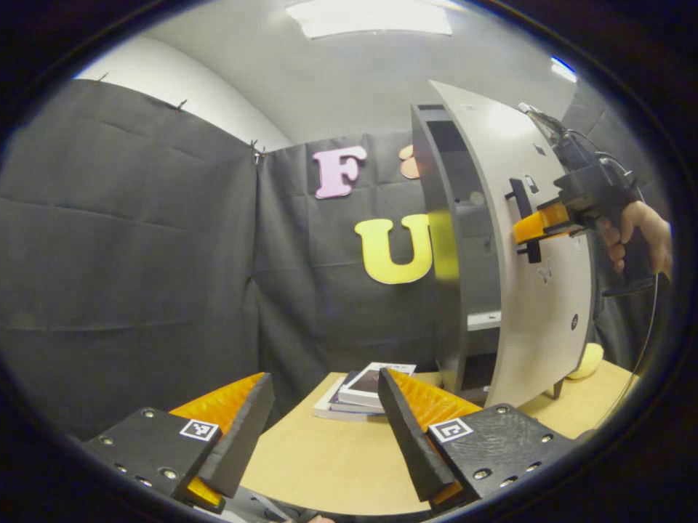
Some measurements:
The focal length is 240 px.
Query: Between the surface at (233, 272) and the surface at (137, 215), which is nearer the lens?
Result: the surface at (137, 215)
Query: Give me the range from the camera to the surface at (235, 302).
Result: 37.7 in
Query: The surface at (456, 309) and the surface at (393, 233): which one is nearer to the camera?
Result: the surface at (456, 309)
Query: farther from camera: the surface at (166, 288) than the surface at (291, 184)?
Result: no
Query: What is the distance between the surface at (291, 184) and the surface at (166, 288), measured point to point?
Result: 34.8 in
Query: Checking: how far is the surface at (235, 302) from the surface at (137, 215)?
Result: 24.3 in
